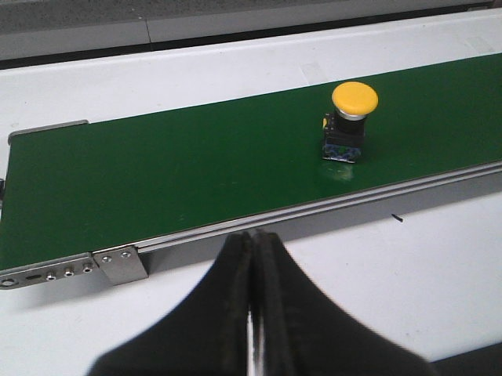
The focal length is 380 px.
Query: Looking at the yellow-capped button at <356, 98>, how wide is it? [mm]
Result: About 37 millimetres
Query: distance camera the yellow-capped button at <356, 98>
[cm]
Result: About 32.5 centimetres
